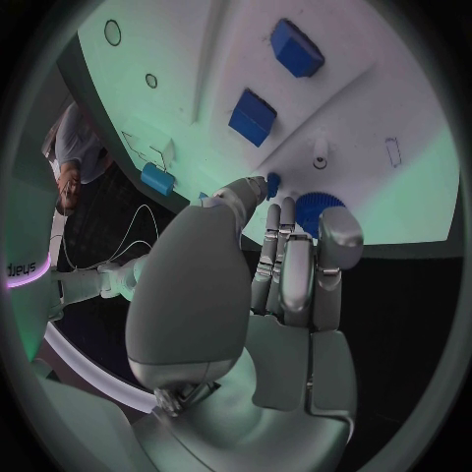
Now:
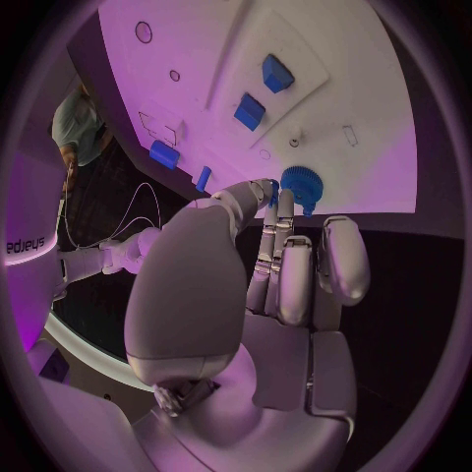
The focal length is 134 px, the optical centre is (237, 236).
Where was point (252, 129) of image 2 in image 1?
[257, 143]
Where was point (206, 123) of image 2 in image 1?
[198, 140]
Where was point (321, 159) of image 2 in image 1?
[350, 184]
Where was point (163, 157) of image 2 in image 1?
[156, 182]
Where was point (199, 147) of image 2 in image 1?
[193, 170]
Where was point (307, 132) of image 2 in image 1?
[336, 147]
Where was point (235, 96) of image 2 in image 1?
[230, 98]
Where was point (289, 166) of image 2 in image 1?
[307, 192]
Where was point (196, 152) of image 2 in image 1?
[191, 176]
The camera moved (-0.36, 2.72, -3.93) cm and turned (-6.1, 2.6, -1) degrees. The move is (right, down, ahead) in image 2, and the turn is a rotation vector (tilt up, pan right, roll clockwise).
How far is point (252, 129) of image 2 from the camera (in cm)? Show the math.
In image 1: (257, 143)
Lens distortion: too large to triangulate
Estimated depth ~ 10.3 cm
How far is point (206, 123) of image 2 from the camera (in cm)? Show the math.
In image 1: (198, 140)
Lens distortion: too large to triangulate
Estimated depth ~ 14.9 cm
